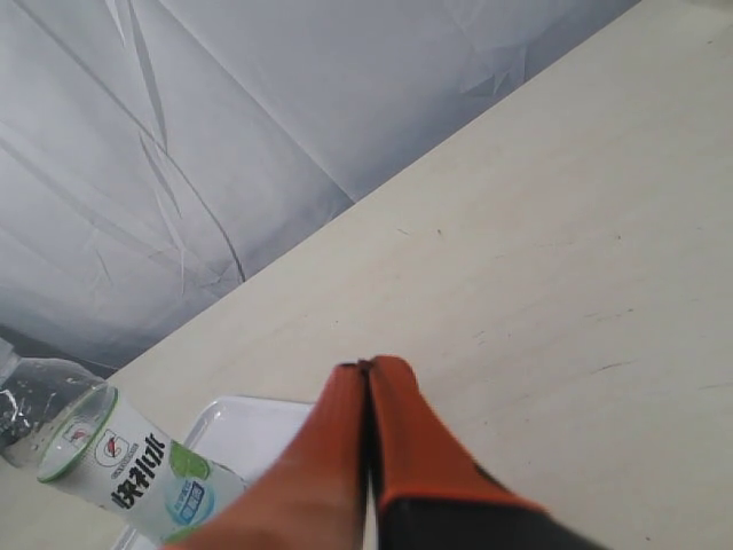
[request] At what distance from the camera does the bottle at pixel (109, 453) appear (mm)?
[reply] 339 mm
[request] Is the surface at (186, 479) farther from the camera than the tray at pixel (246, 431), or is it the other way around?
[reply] the tray at pixel (246, 431)
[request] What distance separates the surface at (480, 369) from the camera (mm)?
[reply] 385 mm
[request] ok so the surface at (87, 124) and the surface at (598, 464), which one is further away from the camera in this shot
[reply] the surface at (87, 124)
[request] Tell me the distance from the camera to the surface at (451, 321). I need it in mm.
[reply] 439 mm
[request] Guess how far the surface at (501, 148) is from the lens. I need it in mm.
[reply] 576 mm
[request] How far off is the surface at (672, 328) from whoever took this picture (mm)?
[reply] 314 mm
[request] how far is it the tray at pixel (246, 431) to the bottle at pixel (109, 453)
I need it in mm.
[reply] 187 mm
